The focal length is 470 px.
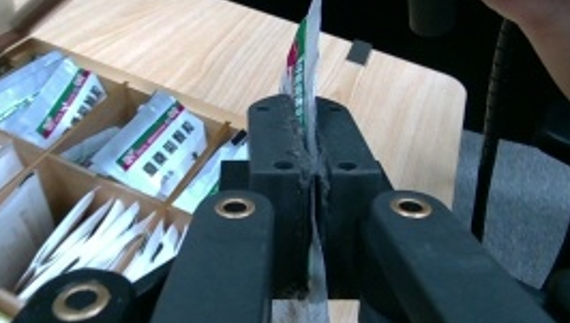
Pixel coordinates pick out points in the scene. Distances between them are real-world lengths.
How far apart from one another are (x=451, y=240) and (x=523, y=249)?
120.8cm

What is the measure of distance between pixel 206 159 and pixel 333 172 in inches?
6.96

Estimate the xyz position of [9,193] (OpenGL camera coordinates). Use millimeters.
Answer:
(-128, -15, -209)

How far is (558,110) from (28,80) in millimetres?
422

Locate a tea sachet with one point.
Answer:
(301, 65)

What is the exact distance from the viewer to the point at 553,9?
0.726ft

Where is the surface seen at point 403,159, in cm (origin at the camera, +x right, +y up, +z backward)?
(9.7, 0.2, -38.9)

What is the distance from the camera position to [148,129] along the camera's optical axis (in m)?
0.251

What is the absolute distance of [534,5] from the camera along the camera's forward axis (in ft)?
0.727

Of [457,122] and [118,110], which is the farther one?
[457,122]

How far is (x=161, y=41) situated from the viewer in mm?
450

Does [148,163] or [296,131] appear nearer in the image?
[296,131]

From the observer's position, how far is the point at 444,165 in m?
0.393

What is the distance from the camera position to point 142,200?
0.220 meters

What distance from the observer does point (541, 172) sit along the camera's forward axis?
1345 millimetres

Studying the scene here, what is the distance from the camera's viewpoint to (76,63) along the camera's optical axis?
0.285 meters

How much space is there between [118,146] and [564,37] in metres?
0.229

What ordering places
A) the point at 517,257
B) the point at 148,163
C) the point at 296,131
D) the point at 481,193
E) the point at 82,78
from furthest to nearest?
1. the point at 517,257
2. the point at 481,193
3. the point at 82,78
4. the point at 148,163
5. the point at 296,131
